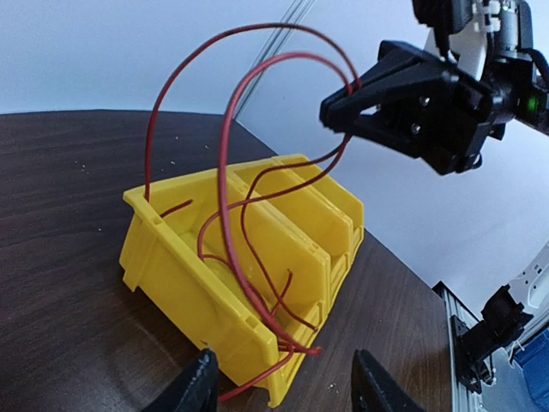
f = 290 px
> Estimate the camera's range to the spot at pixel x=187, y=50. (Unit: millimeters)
It's roughly 478 millimeters from the lens.
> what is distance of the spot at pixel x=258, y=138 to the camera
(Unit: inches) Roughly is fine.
That's 27 inches.
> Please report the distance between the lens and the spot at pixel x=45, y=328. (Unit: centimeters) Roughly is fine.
14 centimeters.
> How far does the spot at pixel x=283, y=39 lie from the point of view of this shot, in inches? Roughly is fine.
Somewhere near 26 inches.
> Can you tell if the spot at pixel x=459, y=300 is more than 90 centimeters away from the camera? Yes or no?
No.
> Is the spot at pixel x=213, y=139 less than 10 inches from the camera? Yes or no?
No.
